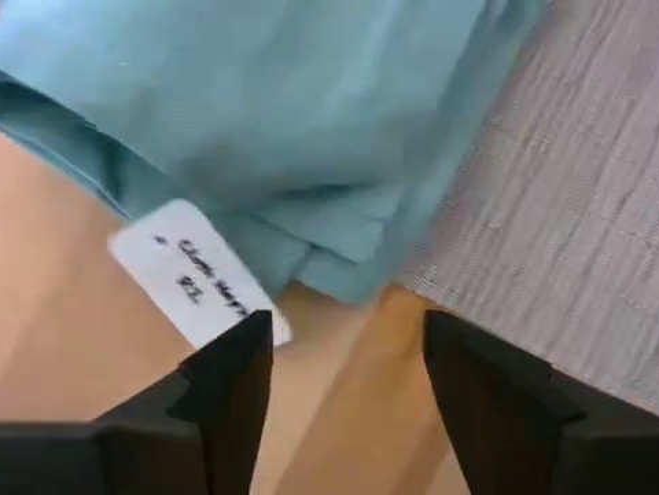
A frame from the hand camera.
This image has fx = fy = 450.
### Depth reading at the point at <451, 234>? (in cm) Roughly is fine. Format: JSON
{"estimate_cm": 14}

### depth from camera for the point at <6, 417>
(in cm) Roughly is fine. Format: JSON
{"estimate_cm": 13}

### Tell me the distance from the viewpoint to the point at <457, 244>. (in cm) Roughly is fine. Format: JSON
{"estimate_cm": 15}

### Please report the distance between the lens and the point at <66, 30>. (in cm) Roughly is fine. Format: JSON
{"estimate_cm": 9}

